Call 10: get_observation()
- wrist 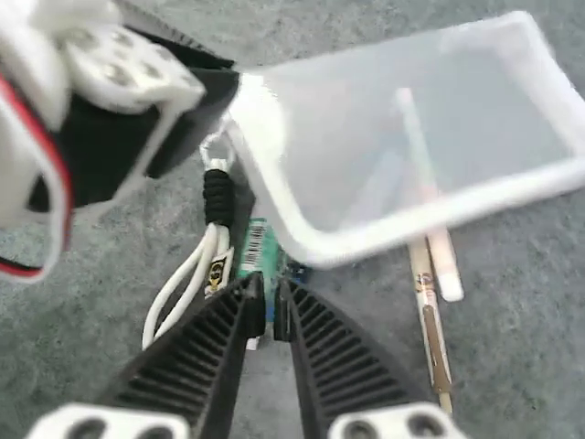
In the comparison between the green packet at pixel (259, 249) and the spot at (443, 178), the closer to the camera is the green packet at pixel (259, 249).
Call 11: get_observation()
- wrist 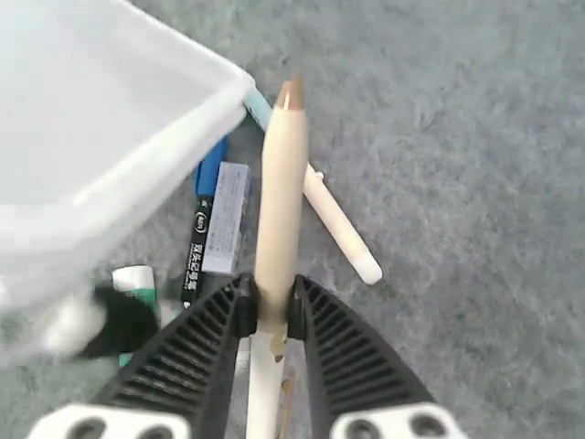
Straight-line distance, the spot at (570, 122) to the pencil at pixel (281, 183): 222 millimetres.
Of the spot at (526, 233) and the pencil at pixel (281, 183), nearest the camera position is the pencil at pixel (281, 183).
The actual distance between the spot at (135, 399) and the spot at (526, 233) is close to 213 millimetres.
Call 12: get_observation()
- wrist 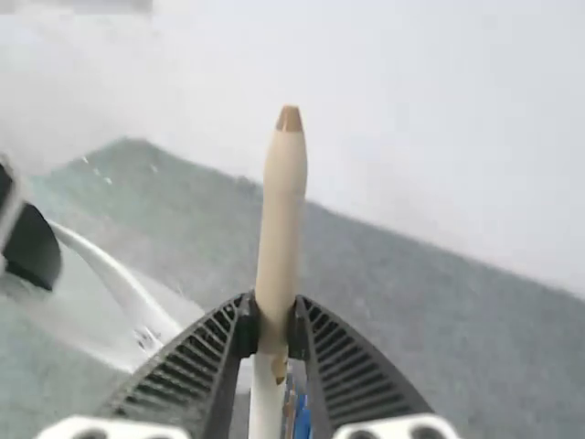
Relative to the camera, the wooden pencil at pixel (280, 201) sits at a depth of 104 millimetres.
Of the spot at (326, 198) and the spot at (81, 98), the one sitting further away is the spot at (81, 98).
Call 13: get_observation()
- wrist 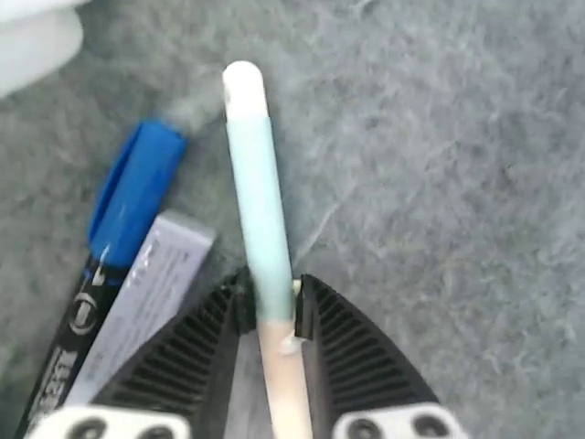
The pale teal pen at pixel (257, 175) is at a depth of 108 millimetres.
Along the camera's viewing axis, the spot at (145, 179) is 107 millimetres out.
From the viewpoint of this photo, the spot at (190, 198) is 119 millimetres away.
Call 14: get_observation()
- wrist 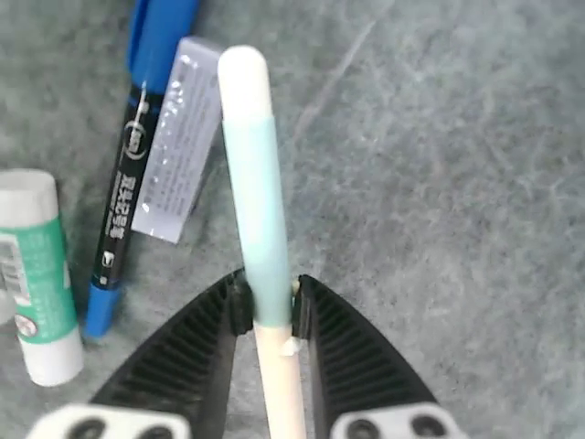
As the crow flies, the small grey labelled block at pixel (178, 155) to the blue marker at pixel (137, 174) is 17 millimetres.
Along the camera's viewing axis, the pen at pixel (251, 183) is 104 millimetres out.
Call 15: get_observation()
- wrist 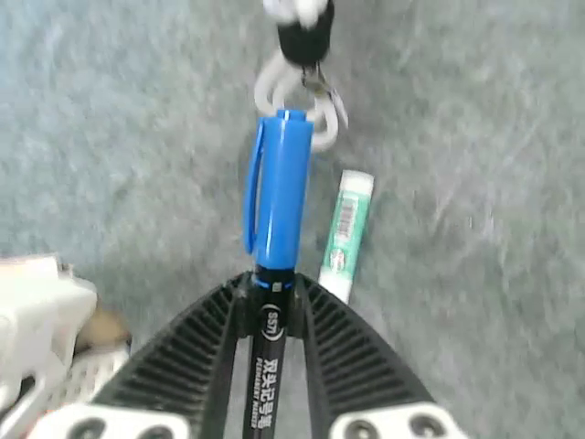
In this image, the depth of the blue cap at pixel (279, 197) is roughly 111 millimetres.
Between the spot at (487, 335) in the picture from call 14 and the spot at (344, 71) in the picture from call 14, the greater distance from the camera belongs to the spot at (487, 335) in the picture from call 14.
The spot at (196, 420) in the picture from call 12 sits 77 millimetres from the camera.
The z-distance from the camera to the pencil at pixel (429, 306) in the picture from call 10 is 237 millimetres.
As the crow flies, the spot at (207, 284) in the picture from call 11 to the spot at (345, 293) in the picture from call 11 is 73 millimetres.
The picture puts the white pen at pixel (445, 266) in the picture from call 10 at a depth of 244 millimetres.
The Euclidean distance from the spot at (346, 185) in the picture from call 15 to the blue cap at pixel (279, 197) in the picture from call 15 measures 143 millimetres.
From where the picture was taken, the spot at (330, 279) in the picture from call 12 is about 434 millimetres away.
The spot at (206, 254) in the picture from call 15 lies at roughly 263 millimetres from the camera.
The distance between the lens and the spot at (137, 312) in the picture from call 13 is 107 millimetres.
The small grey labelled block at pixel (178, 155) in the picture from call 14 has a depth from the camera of 119 millimetres.
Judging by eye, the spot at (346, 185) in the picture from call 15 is 249 millimetres from the camera.
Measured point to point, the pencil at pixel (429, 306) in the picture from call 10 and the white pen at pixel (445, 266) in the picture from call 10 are 26 millimetres apart.
